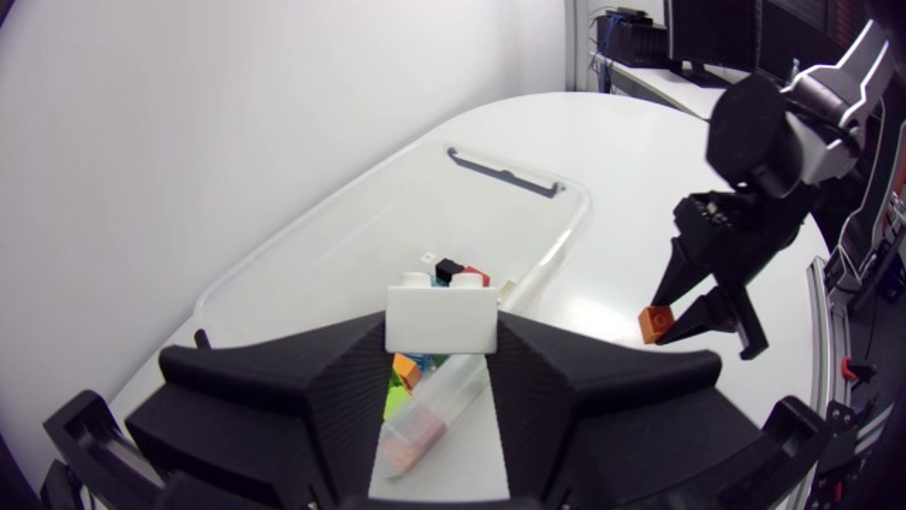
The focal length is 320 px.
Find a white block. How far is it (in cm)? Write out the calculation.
Position in the image: (442, 318)
Opposite edges: (385, 313), (496, 313)
Size in the image = 496 − 385 = 111 px
Physical size ≈ 3.3 cm
Depth = focal length × physical size / size in the image = 320 × 3.3 / 111 = 9.5 cm
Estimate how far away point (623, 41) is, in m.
0.979
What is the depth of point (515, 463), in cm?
6.5
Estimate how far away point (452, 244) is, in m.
0.387
